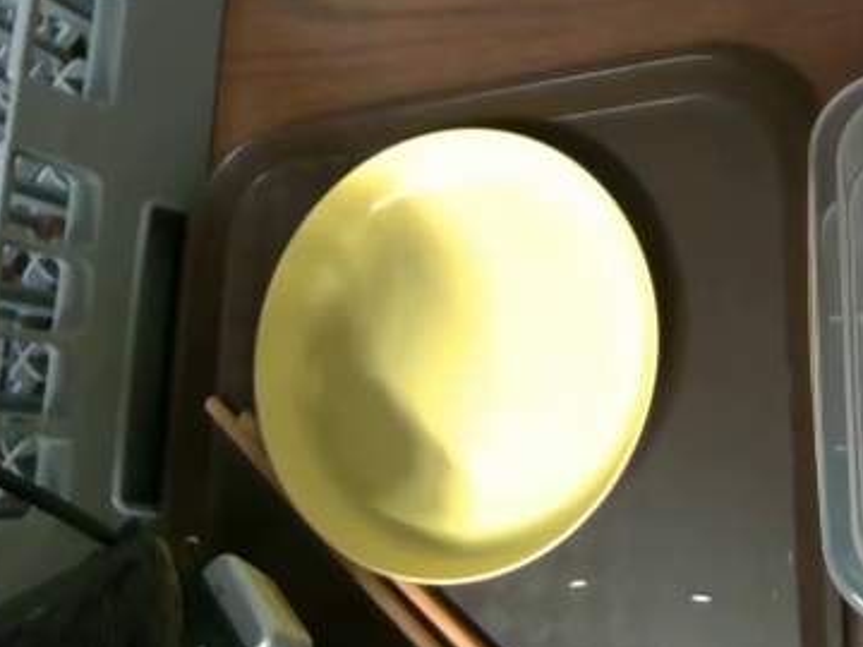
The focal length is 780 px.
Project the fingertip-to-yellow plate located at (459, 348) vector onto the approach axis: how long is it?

~22.7 centimetres

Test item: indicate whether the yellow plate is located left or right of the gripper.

left

